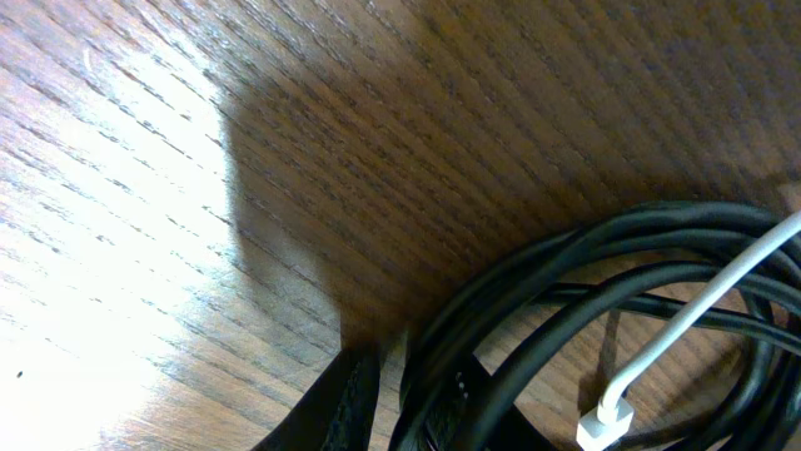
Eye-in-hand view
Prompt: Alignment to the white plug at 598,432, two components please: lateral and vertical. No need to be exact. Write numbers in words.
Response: Right five centimetres and down three centimetres.

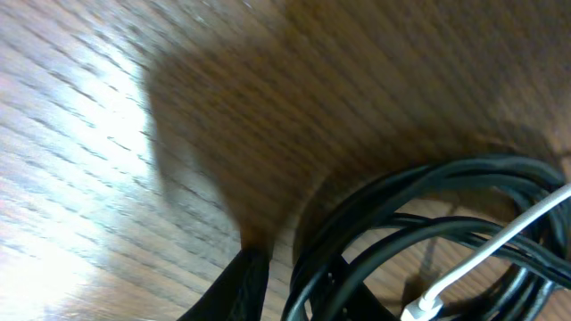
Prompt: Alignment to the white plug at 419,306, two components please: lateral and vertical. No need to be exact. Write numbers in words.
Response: Right five centimetres and down three centimetres.

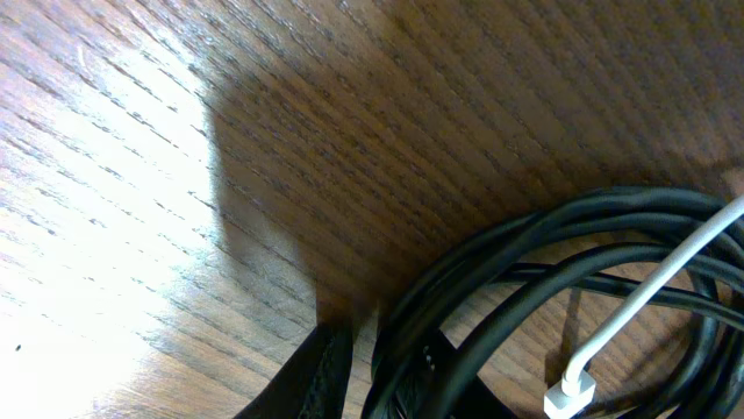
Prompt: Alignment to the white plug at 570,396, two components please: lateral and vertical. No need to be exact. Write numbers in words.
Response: Right five centimetres and down two centimetres.

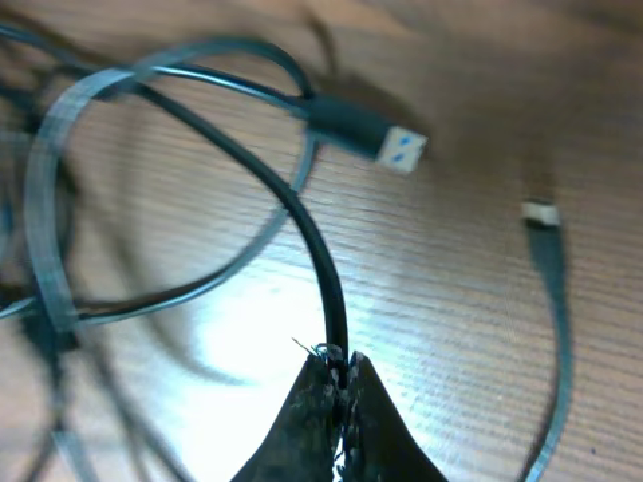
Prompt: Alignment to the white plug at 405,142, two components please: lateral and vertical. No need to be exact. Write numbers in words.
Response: Right three centimetres and up four centimetres.

